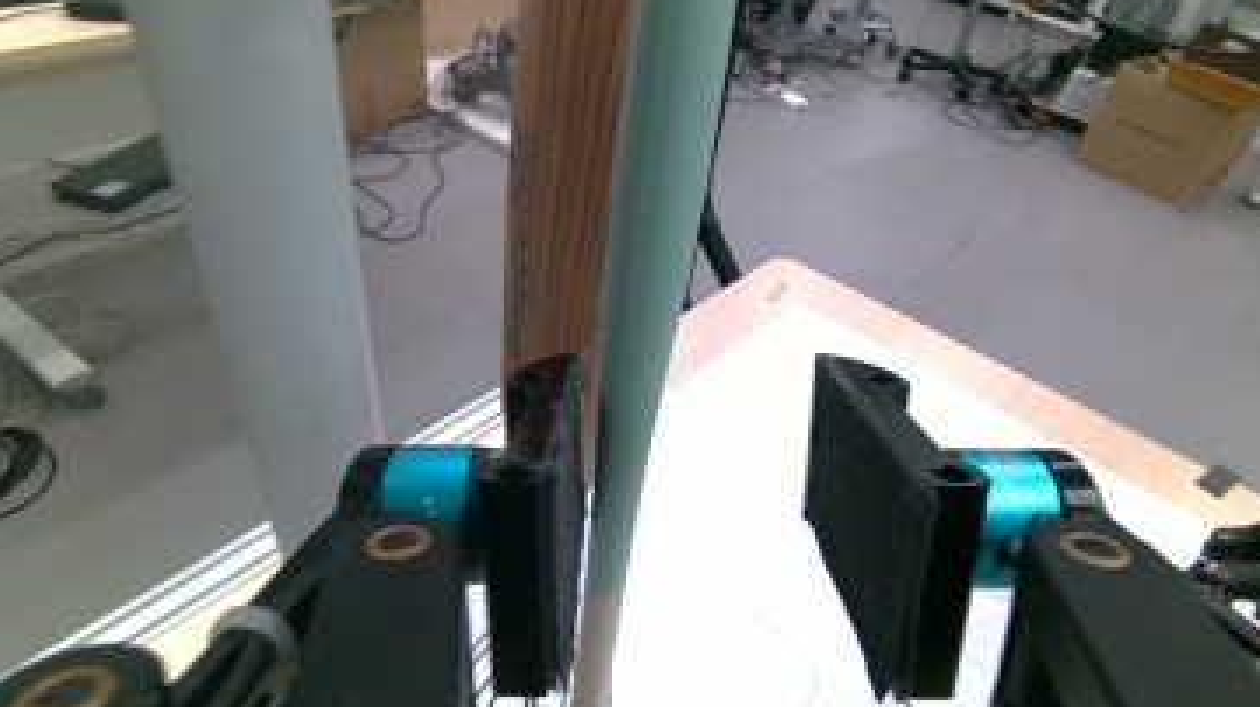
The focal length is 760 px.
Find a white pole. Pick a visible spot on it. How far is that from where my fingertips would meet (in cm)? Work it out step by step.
Where the fingertips would meet: pixel (691, 430), depth ≈ 11.4 cm
White pole: pixel (232, 26), depth ≈ 7.1 cm
Forward = object depth − fingertip depth = 7.1 − 11.4 = -4.3 cm
Right of the fingertips ≈ -4.7 cm
Down from the fingertips ≈ -4.1 cm
Distance = √(forward² + right² + down²) = √((-4.3)² + (-4.7)² + (-4.1)²) = 7.6 cm
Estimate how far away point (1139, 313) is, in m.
2.101
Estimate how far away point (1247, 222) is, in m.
2.673
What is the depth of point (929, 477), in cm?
7.5
